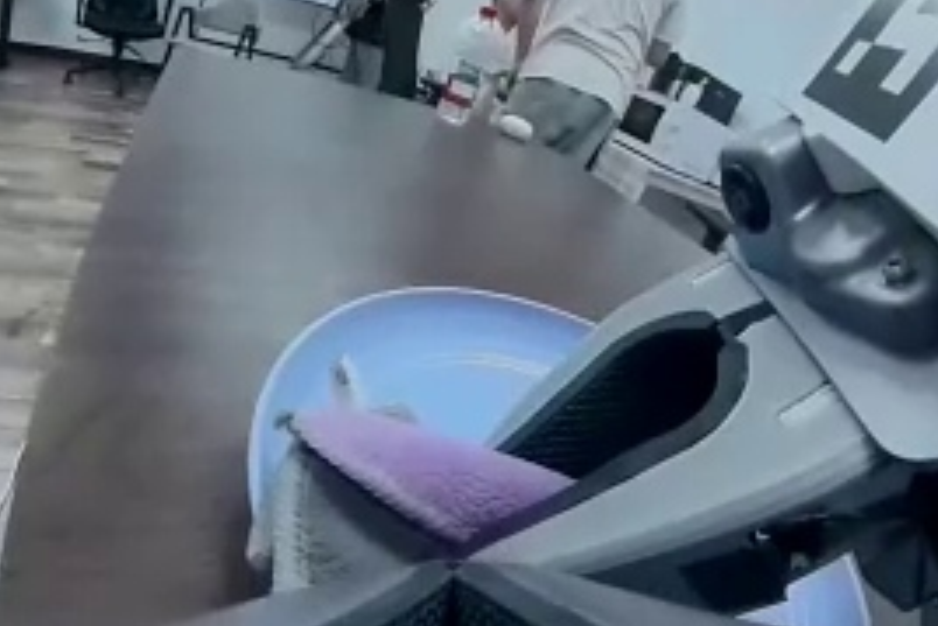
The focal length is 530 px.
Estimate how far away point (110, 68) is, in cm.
342.2
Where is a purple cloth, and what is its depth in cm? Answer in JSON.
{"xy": [453, 491], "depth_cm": 12.5}
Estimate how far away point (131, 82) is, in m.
3.351
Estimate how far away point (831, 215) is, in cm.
9.9
